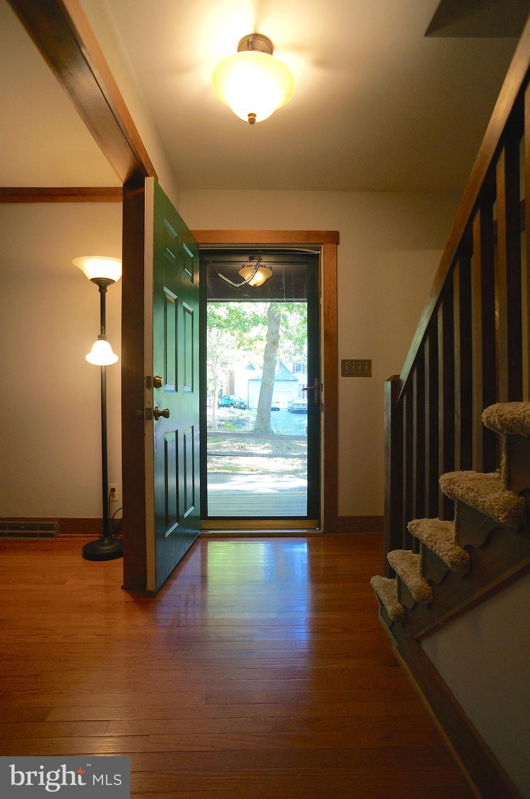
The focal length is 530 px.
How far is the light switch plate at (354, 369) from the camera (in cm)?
372.6
